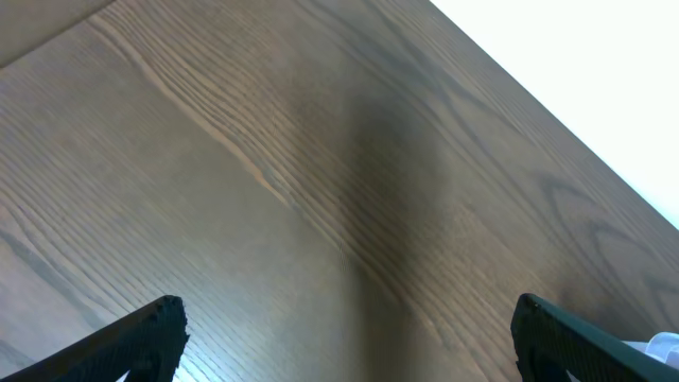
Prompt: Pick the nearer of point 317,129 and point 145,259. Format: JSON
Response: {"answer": "point 145,259"}

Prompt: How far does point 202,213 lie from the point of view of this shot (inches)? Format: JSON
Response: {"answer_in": 13.5}

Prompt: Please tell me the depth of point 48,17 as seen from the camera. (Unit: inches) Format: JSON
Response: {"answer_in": 13.9}

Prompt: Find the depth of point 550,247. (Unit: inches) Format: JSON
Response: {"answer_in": 17.0}

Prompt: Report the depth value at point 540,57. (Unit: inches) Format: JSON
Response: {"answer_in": 17.5}

